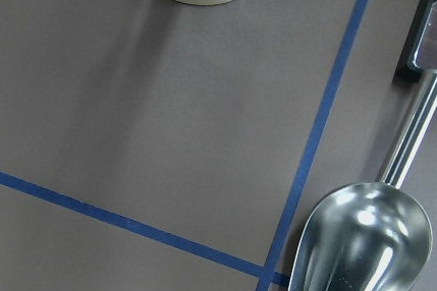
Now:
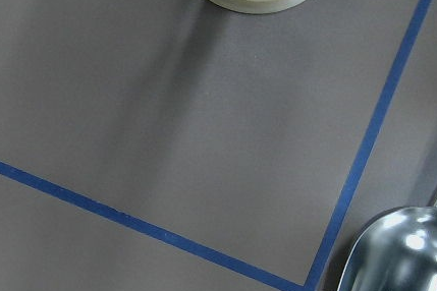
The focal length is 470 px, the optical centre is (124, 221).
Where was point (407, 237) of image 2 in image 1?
[359, 213]
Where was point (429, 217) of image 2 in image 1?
[378, 193]
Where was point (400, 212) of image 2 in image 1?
[349, 189]
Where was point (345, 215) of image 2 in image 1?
[300, 196]
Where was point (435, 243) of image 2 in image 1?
[385, 218]
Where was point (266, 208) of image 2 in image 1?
[224, 192]
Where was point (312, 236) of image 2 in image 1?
[270, 218]
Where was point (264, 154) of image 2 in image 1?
[220, 140]
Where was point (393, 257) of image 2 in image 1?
[346, 234]
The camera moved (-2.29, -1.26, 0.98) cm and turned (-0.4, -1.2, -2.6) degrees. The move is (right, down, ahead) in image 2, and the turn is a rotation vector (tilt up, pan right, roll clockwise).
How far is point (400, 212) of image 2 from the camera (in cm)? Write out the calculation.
In image 1: (349, 189)
Lens distortion: small
With the camera's turn undone = (349, 189) rotated by (0.4, 1.2, 2.6) degrees = (363, 196)
Parallax in x = 363 − 400 = -37 px
Pixels from centre = 363 − 124 = 239 px
Depth = (focal length × move right − pixels from centre × move ahead) / parallax = (470 × (-2.29) − 239 × 0.98) / (-37) = (-1076.3 − 234.22) / (-37) = -1310.52 / (-37) = 35.4 cm
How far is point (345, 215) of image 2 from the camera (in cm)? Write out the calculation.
In image 1: (300, 196)
Lens distortion: small
With the camera's turn undone = (300, 196) rotated by (0.4, 1.2, 2.6) degrees = (312, 201)
Parallax in x = 312 − 345 = -33 px
Pixels from centre = 312 − 124 = 188 px
Depth = (focal length × move right − pixels from centre × move ahead) / parallax = (470 × (-2.29) − 188 × 0.98) / (-33) = (-1076.3 − 184.24) / (-33) = -1260.54 / (-33) = 38.2 cm
